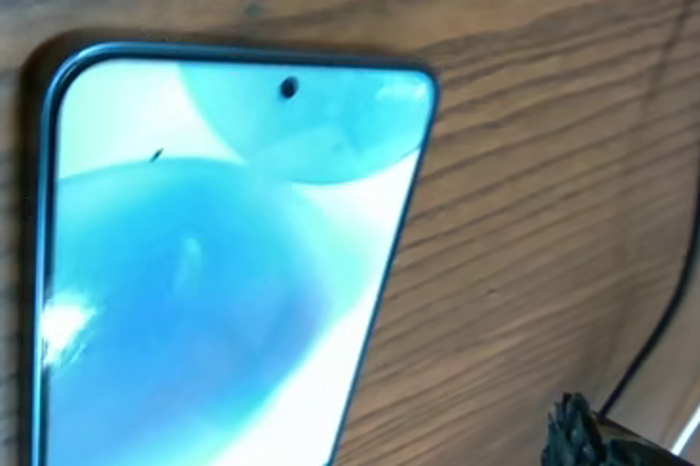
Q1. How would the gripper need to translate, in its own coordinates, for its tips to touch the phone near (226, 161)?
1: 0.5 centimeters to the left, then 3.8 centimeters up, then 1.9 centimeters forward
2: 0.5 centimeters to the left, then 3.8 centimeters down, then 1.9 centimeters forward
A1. 1

